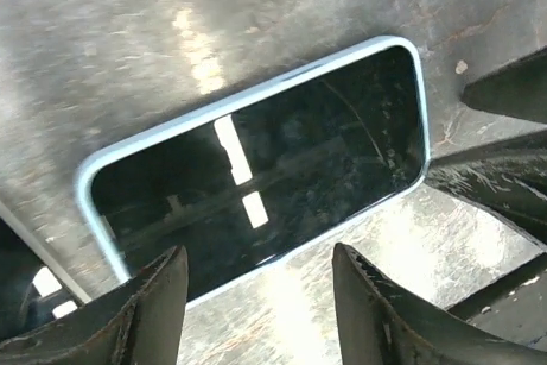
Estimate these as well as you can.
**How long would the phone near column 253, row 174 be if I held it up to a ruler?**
around 5.9 inches

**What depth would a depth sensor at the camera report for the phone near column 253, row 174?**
around 7.4 inches

